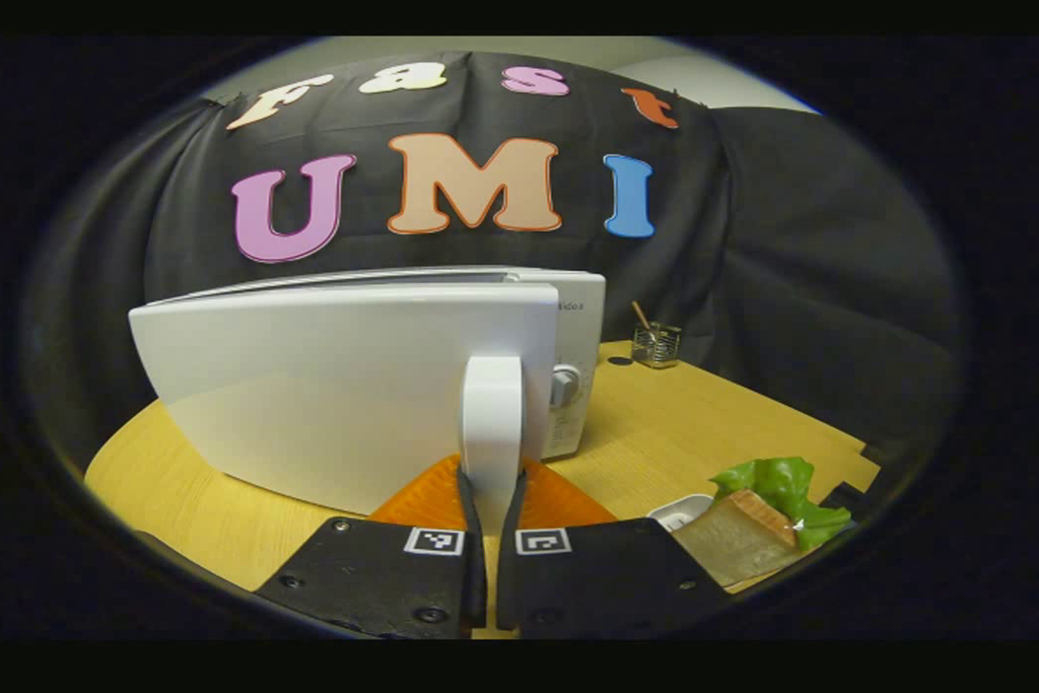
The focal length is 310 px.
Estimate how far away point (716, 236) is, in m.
0.648
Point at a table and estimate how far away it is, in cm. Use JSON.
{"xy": [708, 427], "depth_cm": 35.9}
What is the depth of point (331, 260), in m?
0.552
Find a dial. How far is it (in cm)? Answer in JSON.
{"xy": [562, 385], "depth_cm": 25.8}
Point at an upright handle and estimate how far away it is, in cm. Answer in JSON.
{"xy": [492, 417], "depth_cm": 11.6}
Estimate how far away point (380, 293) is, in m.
0.133
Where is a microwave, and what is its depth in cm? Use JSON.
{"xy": [577, 310], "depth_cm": 24.6}
